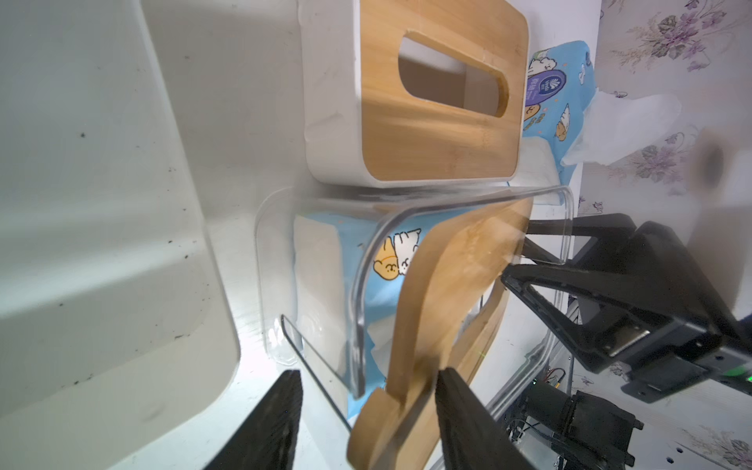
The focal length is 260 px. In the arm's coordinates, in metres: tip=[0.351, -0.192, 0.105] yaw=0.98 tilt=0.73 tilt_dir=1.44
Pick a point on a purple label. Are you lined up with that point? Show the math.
Purple label: at (546, 82)
Where the gripper would land, going straight down: (371, 380)
Gap right in the image ≈ 0.290 m
Gap up in the image ≈ 0.167 m
Image right, in the arm's axes = (cos(yaw), sin(yaw)) = (cos(0.98), sin(0.98)) = (0.557, 0.830)
Image up, in the arm's axes = (-sin(yaw), cos(yaw)) = (-0.830, 0.557)
Move = gap right · image right + gap up · image up = 0.290 · (0.557, 0.830) + 0.167 · (-0.830, 0.557) = (0.023, 0.334) m
Target = tip + move = (0.351, -0.192) + (0.023, 0.334) = (0.374, 0.142) m
Length of the move = √(0.023² + 0.334²) = 0.335 m
Lined up (within 0.02 m)? 0.335 ≥ 0.02, so no
